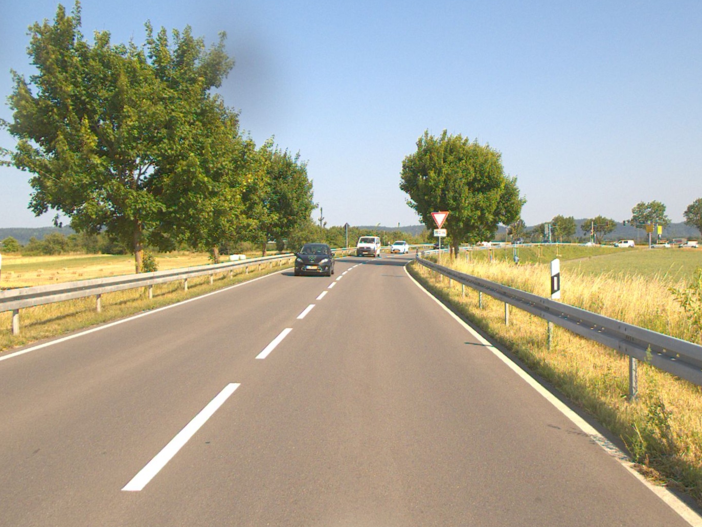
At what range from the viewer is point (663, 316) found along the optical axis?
1208cm

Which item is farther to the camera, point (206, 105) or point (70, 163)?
point (206, 105)

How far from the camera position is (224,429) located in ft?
22.2

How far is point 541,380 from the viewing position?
9.39 meters

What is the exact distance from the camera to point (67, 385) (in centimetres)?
893

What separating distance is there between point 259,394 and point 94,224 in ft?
86.6

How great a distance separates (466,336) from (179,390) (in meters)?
6.42

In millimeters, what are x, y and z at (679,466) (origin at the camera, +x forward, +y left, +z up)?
(5646, -2270, -1341)

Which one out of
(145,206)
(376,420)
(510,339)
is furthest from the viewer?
(145,206)

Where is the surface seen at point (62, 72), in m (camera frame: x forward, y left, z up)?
(29.28, 10.09, 6.37)

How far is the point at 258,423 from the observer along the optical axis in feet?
23.1

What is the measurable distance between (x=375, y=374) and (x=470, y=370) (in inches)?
47.9

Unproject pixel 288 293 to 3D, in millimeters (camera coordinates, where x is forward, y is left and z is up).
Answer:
(24442, 1836, -855)

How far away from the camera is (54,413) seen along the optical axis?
7560 mm

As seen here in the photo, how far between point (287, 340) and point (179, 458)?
6.97 metres

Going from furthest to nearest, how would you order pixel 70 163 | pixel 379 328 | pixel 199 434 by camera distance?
pixel 70 163
pixel 379 328
pixel 199 434

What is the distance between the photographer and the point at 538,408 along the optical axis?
7750 millimetres

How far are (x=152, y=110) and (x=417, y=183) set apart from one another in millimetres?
33172

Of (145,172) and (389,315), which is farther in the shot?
(145,172)

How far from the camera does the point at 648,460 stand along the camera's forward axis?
580 cm

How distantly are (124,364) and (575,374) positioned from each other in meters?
5.46

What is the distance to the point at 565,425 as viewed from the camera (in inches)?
280

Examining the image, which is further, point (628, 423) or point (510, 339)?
point (510, 339)
